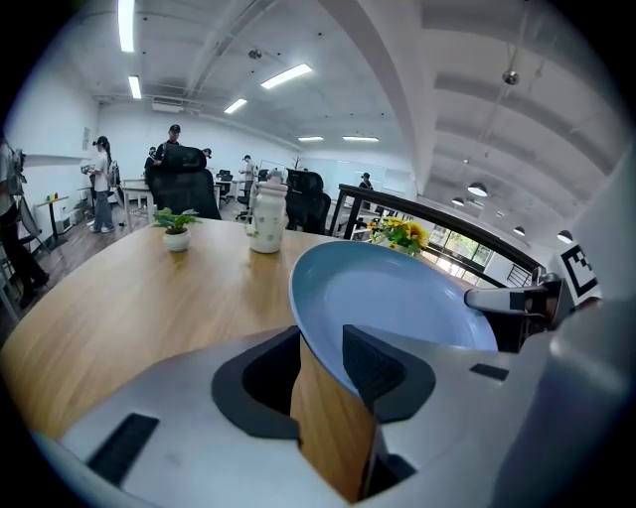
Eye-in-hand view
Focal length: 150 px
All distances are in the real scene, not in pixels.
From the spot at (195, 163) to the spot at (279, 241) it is 0.961 meters.
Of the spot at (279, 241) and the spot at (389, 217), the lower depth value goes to the spot at (279, 241).
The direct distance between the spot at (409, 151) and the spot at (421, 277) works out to 3.205 meters.
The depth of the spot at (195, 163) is 0.709 meters.
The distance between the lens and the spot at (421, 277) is 0.191 meters.
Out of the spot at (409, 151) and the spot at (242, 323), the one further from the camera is the spot at (409, 151).
